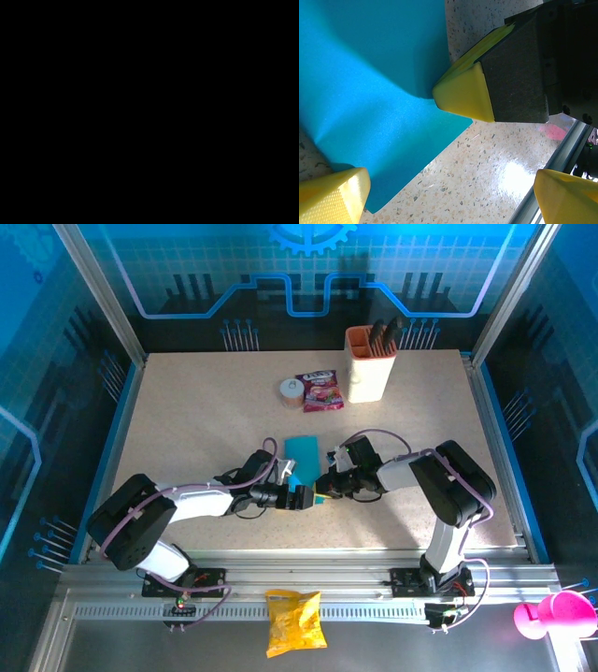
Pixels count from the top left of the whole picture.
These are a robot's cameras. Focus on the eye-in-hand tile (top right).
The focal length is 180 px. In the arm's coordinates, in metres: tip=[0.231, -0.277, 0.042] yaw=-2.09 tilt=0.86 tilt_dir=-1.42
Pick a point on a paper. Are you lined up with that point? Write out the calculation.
Paper: pixel (369, 93)
Where the gripper would land if lowered straight down: (418, 165)
Error right in the image ≈ -0.032 m
Error up in the image ≈ 0.044 m
Image right, in the arm's axes = (cos(yaw), sin(yaw)) = (cos(-2.09), sin(-2.09)) = (-0.496, -0.868)
Image up, in the arm's axes = (-sin(yaw), cos(yaw)) = (0.868, -0.496)
Move = error right · image right + error up · image up = -0.032 · (-0.496, -0.868) + 0.044 · (0.868, -0.496) = (0.054, 0.006) m
Target = tip + move = (0.231, -0.277) + (0.054, 0.006) = (0.285, -0.271) m
Distance to move = √(0.054² + 0.006²) = 0.054 m
Lined up (within 0.02 m)? 0.054 ≥ 0.02, so no
